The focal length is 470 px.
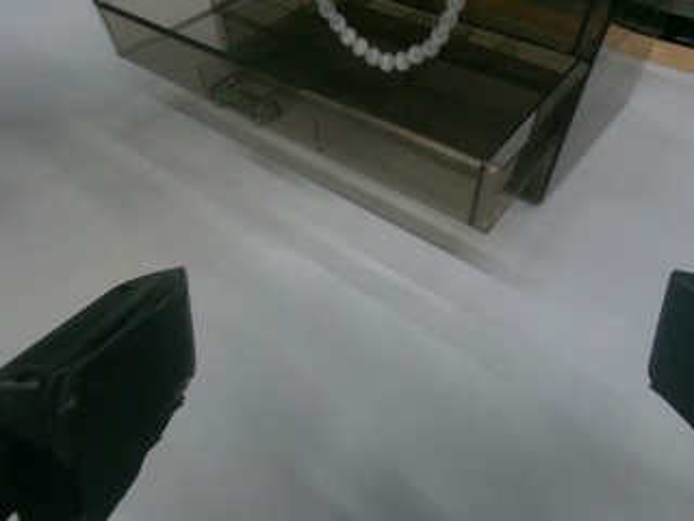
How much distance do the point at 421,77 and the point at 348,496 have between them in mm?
185

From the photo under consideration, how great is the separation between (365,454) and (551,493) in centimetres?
5.8

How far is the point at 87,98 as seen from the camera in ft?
0.97

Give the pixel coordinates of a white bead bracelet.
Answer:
(380, 57)

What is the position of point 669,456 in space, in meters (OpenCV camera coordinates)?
(0.103, 0.063, 0.144)

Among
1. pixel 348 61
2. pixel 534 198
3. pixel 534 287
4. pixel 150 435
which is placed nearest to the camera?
pixel 150 435

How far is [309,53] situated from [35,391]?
9.88 inches

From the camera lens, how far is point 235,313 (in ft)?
0.61

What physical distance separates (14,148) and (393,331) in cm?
23.0

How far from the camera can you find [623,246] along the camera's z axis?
205 millimetres

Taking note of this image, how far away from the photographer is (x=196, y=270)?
0.661ft

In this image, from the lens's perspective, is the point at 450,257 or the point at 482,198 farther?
the point at 450,257

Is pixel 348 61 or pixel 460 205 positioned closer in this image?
pixel 460 205

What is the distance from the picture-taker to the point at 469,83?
212 millimetres

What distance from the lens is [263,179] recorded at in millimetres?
241

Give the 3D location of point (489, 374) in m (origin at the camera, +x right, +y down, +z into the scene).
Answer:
(0.051, 0.041, 0.166)

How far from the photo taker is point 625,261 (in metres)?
0.20

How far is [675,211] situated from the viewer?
21.9cm
